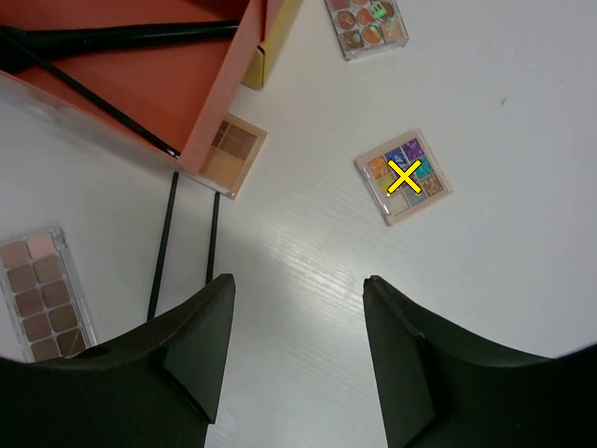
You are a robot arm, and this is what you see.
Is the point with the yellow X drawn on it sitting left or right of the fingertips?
right
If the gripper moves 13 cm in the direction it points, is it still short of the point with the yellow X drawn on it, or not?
yes
